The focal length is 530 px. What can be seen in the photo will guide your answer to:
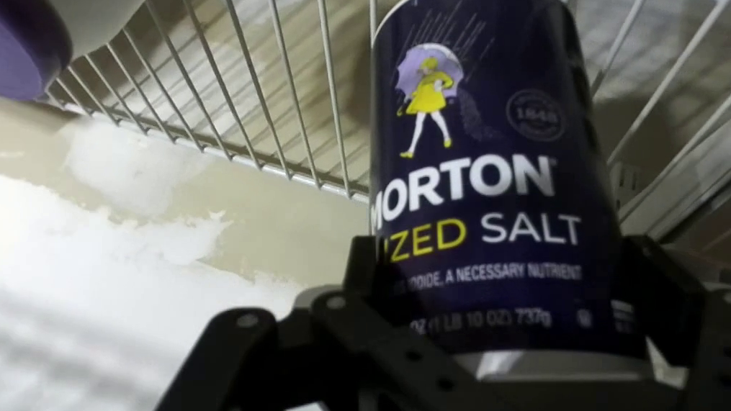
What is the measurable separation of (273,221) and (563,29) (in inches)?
12.26

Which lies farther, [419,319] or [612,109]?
[612,109]

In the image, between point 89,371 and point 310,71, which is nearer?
point 310,71

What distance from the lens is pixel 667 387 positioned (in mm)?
91

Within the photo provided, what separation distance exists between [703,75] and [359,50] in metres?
0.15

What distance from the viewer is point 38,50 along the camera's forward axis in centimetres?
19.5

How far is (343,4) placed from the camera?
235 mm

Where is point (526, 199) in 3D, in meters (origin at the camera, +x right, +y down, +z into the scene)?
(0.042, -0.002, 0.134)

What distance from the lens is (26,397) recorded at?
1.264 ft

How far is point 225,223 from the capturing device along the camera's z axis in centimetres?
44.0

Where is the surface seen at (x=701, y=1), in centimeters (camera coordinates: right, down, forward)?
(11.4, -6.9, 17.0)

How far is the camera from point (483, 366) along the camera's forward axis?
115 millimetres

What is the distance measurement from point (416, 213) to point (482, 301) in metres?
0.03

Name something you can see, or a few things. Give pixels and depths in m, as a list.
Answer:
- canister [487, 119]: 0.146 m

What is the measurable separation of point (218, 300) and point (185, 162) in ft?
0.43

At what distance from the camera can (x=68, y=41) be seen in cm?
20.7

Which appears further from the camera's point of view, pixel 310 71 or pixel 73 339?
pixel 73 339

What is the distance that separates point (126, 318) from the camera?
408mm
